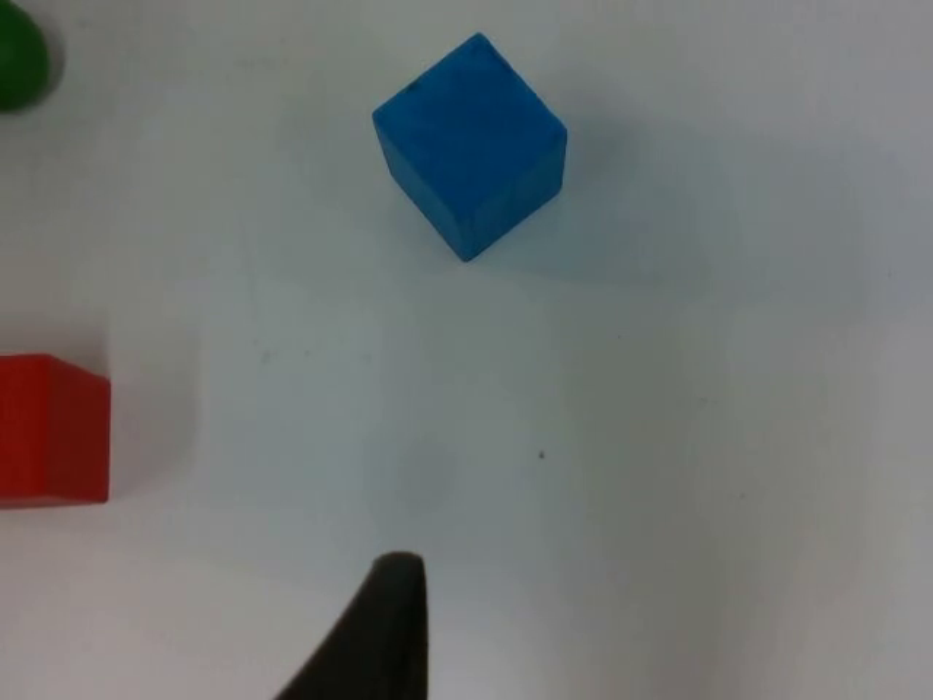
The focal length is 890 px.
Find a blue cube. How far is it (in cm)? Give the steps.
Location: (470, 145)
Opposite edges: (419, 75), (528, 216)
Size in pixels = √((528 - 419)² + (216 - 75)²) = 178 px
Real size ≈ 6.7 cm
Depth = focal length × real size / size in pixels = 890 × 6.7 / 178 = 33.5 cm
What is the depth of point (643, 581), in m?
0.32
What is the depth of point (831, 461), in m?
0.33
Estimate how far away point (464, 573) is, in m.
0.32
